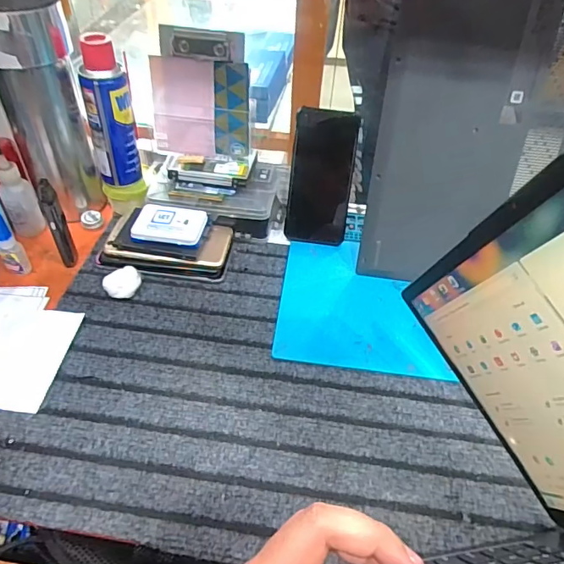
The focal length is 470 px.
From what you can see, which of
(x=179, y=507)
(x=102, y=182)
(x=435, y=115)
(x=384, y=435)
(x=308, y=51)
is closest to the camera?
(x=179, y=507)

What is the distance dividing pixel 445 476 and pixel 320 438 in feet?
0.37

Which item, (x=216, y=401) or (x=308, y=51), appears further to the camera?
(x=308, y=51)

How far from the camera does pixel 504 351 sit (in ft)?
1.09

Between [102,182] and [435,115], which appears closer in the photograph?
[435,115]

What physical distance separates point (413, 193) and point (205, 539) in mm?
396

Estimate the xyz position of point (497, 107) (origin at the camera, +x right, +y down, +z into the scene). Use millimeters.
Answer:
(218, -176, 479)

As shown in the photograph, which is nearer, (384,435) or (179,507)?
(179,507)

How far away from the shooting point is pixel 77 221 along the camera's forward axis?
62.3cm

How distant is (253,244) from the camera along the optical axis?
0.61 meters

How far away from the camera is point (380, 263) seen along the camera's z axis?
1.835 feet

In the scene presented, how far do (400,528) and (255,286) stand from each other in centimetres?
29.2

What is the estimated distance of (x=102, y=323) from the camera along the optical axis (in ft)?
1.67

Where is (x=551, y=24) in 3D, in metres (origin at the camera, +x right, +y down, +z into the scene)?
(0.250, -0.239, 0.439)

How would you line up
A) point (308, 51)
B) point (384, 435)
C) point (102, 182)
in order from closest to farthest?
point (384, 435)
point (308, 51)
point (102, 182)

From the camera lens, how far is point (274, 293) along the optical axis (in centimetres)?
55.1

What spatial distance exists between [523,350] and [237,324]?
0.29m

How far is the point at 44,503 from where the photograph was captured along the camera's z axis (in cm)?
38.1

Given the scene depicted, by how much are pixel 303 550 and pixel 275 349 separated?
0.910 feet

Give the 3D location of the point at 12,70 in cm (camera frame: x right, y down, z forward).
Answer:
(-28.3, -22.1, 49.5)

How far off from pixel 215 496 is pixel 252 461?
0.141 feet

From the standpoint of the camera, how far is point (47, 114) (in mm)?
548

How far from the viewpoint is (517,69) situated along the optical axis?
0.46 meters
